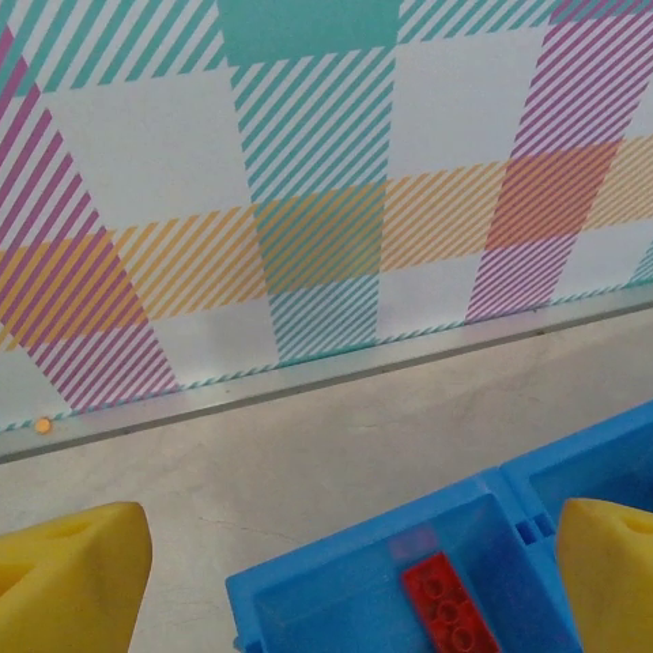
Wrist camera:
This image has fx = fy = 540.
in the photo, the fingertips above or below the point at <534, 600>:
Above
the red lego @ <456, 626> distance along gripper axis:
13.9 cm
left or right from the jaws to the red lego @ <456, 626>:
Right
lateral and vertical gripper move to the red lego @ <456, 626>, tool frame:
6.5 cm to the right, then 22.8 cm down
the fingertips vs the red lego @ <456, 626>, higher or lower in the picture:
Higher
